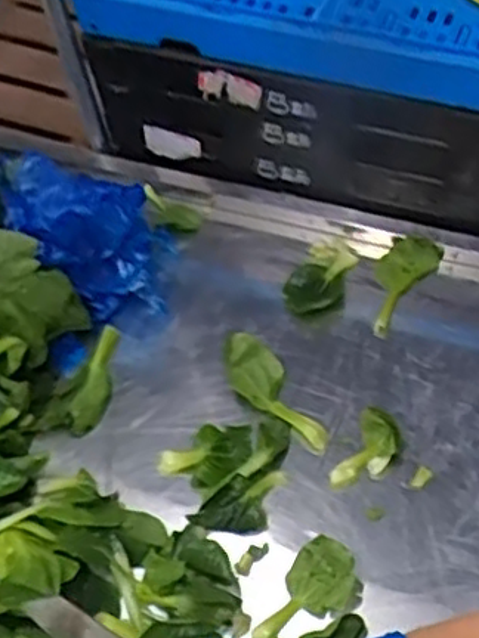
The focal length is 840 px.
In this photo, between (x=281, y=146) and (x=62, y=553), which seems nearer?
(x=62, y=553)

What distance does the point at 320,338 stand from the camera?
0.722 metres

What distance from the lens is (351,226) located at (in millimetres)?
780

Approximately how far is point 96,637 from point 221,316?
0.407 meters

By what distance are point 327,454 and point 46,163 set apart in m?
0.329

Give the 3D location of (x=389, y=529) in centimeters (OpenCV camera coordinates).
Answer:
(11.3, 15.9, 61.2)

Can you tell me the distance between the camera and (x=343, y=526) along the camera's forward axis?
61.9cm

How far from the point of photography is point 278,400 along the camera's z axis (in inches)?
26.82

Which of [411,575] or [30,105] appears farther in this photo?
[30,105]

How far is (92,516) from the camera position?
2.073 ft

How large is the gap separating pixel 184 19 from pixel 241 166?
0.458 feet

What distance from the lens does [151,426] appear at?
2.280ft

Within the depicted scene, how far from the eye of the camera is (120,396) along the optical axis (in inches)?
28.10

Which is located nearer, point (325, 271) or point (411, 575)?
point (411, 575)

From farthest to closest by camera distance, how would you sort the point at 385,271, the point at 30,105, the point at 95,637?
the point at 30,105
the point at 385,271
the point at 95,637

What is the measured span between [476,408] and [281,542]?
190 millimetres

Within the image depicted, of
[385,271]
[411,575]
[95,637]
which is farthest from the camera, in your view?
[385,271]

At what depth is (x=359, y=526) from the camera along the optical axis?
2.025 feet

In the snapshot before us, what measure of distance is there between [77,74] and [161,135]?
0.282ft

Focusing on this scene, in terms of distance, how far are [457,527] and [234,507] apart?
0.171 meters

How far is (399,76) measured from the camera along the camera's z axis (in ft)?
2.163

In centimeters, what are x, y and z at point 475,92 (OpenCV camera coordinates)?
(17.8, -17.0, 64.0)

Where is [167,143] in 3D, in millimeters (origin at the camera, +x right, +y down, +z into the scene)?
(-64, -159, 822)
